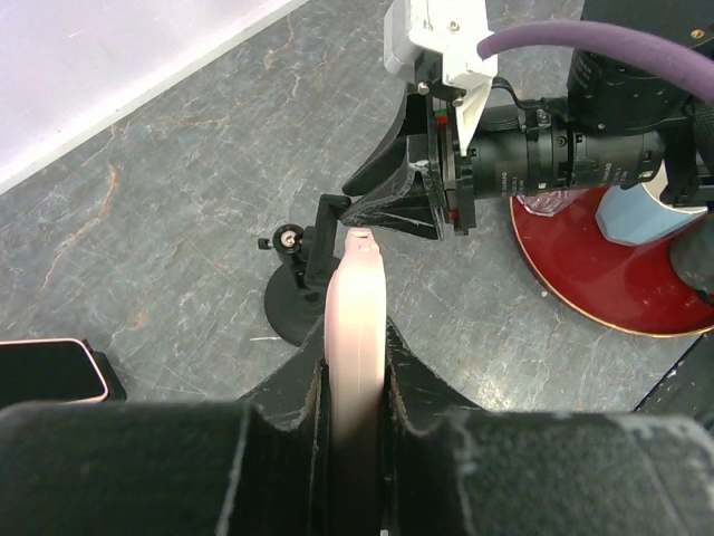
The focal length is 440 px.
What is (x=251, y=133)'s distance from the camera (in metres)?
0.589

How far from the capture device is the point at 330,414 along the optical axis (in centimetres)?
9.2

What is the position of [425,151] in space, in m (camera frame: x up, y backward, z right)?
(0.065, -0.242, 0.034)

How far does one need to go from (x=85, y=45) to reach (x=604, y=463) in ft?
2.247

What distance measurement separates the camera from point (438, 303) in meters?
0.509

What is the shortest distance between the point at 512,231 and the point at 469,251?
61 millimetres

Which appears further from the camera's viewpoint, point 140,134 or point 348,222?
point 140,134

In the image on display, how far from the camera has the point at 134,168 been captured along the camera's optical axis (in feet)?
1.882

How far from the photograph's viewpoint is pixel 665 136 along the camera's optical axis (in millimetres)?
236

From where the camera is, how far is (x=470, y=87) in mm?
206

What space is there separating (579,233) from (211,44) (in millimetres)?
575

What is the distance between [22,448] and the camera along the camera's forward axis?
33 millimetres

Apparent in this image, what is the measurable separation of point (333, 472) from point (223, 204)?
20.00 inches

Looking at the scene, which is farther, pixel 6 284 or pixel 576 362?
pixel 6 284

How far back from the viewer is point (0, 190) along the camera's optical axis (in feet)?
1.855

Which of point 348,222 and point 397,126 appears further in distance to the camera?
point 348,222

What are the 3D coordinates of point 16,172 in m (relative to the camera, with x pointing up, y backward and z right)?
(0.128, -0.572, -0.460)

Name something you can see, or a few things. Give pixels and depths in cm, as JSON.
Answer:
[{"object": "phone", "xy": [49, 372], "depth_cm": 39.8}]
